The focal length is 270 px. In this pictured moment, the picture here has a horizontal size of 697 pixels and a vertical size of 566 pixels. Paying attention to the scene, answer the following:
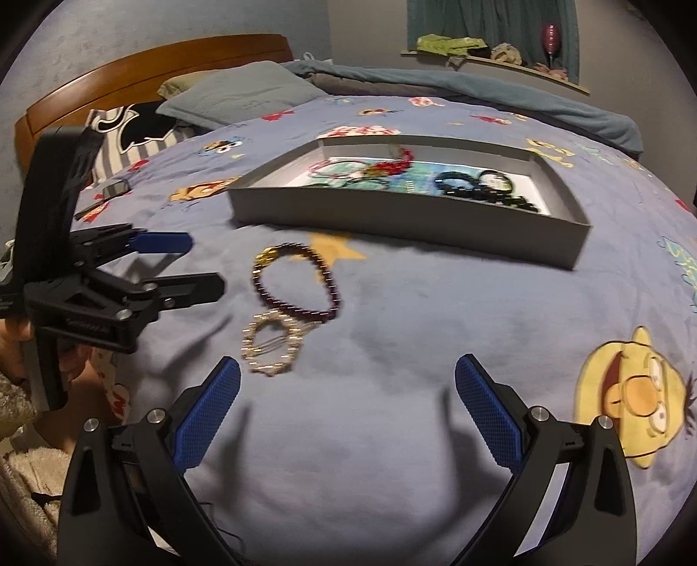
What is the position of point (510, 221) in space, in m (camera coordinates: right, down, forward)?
(0.100, -0.039, 0.135)

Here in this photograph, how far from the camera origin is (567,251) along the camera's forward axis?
12.6cm

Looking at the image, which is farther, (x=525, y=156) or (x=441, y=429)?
(x=525, y=156)

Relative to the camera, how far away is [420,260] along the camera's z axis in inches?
6.50

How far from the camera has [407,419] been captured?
0.115 m

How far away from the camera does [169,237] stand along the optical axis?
0.195m

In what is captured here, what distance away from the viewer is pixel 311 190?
0.596 feet

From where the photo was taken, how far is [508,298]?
0.131m

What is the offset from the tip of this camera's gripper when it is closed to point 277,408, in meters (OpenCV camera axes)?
(-0.037, 0.029, 0.001)

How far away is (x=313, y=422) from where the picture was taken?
0.123 m

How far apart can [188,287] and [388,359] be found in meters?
0.116

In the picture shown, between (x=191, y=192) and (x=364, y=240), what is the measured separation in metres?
0.287

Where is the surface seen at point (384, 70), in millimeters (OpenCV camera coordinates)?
(187, -1031, 965)

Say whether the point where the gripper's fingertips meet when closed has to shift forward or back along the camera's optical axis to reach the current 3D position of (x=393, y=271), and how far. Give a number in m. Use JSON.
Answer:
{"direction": "forward", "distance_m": 0.035}

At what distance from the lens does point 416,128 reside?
18.48 inches

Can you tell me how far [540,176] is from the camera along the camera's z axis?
0.214 meters

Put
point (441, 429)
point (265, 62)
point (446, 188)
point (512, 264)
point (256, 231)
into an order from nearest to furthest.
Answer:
point (441, 429), point (512, 264), point (256, 231), point (446, 188), point (265, 62)

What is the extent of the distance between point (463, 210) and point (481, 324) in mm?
68

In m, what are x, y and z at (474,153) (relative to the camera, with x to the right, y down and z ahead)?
(0.157, -0.161, 0.269)

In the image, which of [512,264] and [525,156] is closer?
[512,264]

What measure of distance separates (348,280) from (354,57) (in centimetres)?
258.2

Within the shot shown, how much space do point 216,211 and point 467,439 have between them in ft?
0.961

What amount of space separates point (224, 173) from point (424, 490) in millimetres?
454

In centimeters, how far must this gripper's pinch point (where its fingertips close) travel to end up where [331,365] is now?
1.9

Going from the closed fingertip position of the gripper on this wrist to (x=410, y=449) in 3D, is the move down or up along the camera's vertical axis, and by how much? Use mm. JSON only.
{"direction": "down", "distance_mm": 39}

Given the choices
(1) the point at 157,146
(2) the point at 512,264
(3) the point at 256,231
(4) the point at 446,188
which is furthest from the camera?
(1) the point at 157,146

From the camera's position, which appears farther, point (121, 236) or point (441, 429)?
point (121, 236)
